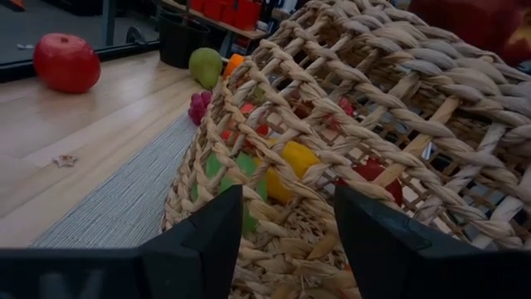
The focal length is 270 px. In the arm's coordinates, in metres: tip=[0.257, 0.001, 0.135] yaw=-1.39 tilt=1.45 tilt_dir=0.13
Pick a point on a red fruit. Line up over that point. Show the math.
Red fruit: at (65, 57)
Spot straight below the gripper: (244, 285)
Gap right in the image: about -0.276 m
Gap up in the image: about 0.296 m
Image right, in the arm's axes = (cos(yaw), sin(yaw)) = (cos(-1.39), sin(-1.39)) = (0.180, -0.984)
Image up, in the arm's axes = (-sin(yaw), cos(yaw)) = (0.984, 0.180)
Move = gap right * image right + gap up * image up = -0.276 * (0.180, -0.984) + 0.296 * (0.984, 0.180) = (0.242, 0.325) m
Target = tip + move = (0.257, 0.001) + (0.242, 0.325) = (0.499, 0.326) m
Length of the move = sqrt(0.242^2 + 0.325^2) = 0.405 m
Lined up before the move (within 0.02 m)? 0.405 >= 0.02, so no
